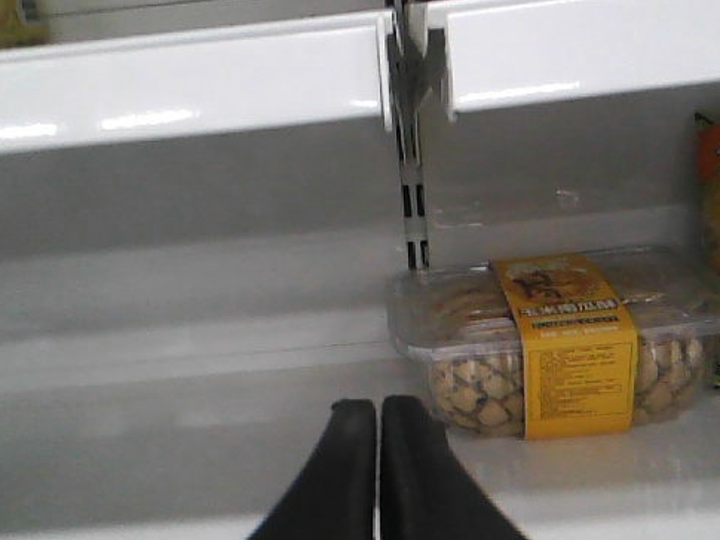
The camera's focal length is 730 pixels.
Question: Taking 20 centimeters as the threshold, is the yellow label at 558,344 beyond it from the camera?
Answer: yes

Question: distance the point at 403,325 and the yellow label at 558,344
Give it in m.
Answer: About 0.111 meters apart.

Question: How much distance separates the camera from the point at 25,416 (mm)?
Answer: 656 millimeters or so.

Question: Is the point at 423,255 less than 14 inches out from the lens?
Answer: no

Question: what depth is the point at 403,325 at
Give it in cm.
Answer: The point at 403,325 sits about 52.2 centimeters away.

